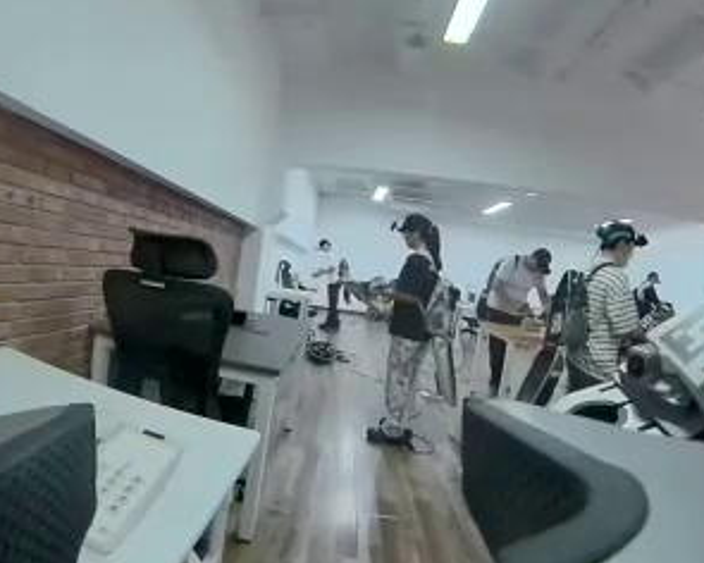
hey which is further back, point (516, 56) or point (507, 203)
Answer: point (507, 203)
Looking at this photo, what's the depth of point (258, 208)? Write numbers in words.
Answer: three hundred twenty-two centimetres
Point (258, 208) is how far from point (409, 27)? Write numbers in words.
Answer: two hundred four centimetres
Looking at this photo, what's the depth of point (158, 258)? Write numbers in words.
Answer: one hundred seven centimetres
